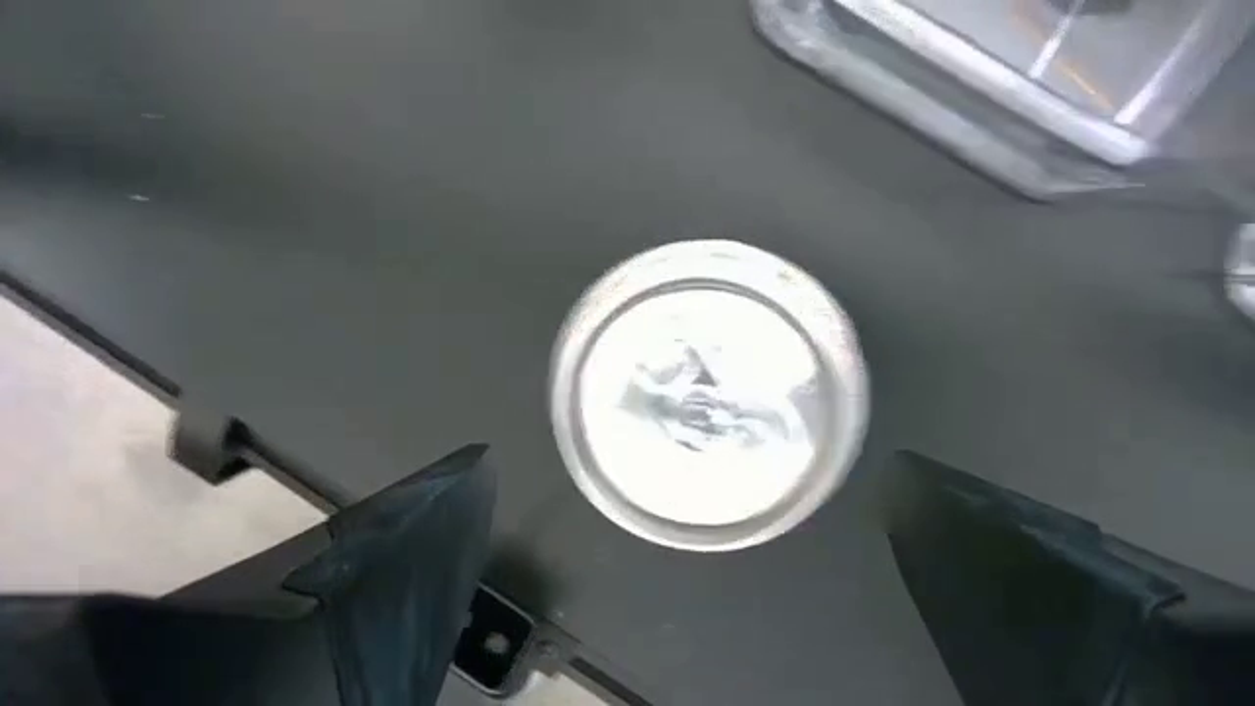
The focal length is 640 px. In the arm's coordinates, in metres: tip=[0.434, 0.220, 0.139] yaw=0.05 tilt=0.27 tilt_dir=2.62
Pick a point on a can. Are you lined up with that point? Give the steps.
Can: pixel (708, 371)
Where the gripper would land: (707, 419)
Error right in the picture ≈ 0.000 m
Error up in the picture ≈ 0.010 m
Picture right, in the arm's axes = (cos(yaw), sin(yaw)) = (cos(0.05), sin(0.05)) = (0.999, 0.050)
Picture up, in the arm's axes = (-sin(yaw), cos(yaw)) = (-0.050, 0.999)
Move = error right · picture right + error up · picture up = 0.000 · (0.999, 0.050) + 0.010 · (-0.050, 0.999) = (-0.001, 0.010) m
Goal = tip + move = (0.434, 0.220) + (-0.001, 0.010) = (0.433, 0.230) m
Distance to move = √((-0.001)² + 0.010²) = 0.010 m
Lined up (within 0.02 m)? 0.010 < 0.02, so yes
